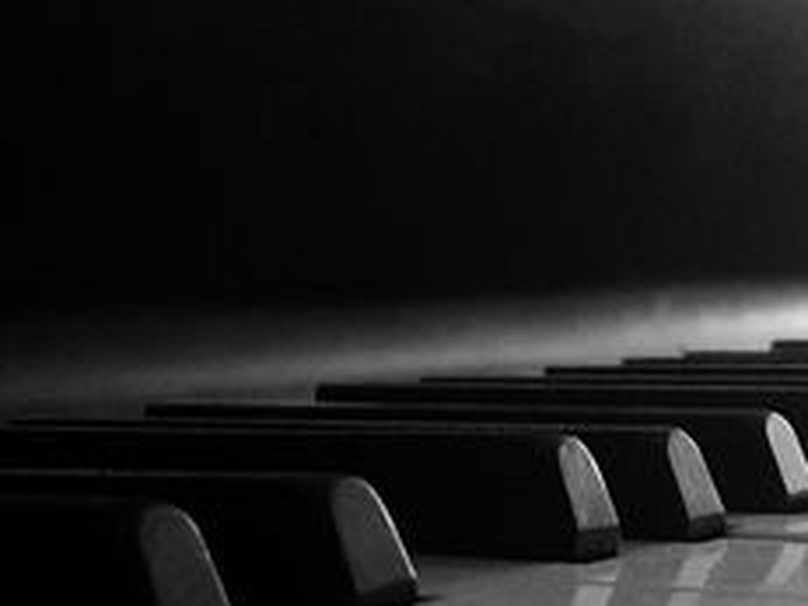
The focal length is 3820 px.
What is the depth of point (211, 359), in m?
0.51
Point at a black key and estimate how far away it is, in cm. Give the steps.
Location: (722, 439)
Edge pixels: (155, 404), (806, 460)
Size in pixels = √((806 - 155)² + (460 - 404)²) = 653 px
Physical size ≈ 8.0 cm
Depth = focal length · physical size / size in pixels = 3820 · 8.0 / 653 = 46.8 cm
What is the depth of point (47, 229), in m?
0.47
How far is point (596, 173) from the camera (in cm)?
60.7
